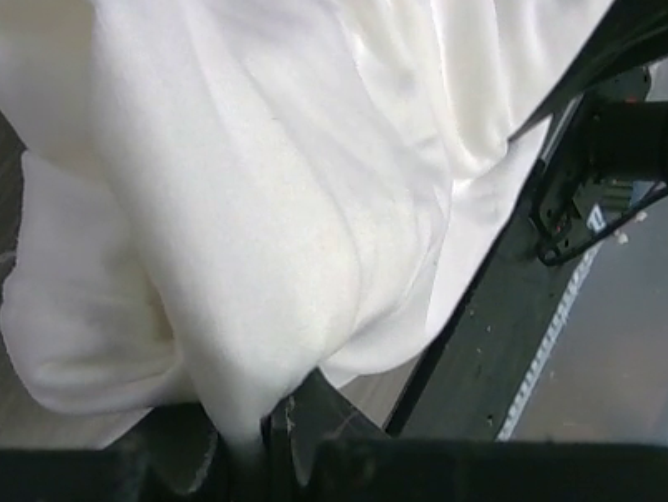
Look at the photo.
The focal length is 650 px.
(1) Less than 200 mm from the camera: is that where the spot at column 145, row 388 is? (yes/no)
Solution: yes
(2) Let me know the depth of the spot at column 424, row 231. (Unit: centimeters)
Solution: About 14.0 cm.
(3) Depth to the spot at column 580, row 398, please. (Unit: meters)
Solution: It's roughly 0.616 m from the lens.
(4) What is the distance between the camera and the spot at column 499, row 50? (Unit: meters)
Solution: It's about 0.165 m away.
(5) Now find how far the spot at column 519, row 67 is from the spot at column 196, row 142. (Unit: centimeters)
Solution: That's roughly 10.2 cm.
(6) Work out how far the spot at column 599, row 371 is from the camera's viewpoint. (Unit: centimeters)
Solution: Estimated at 63.3 cm.
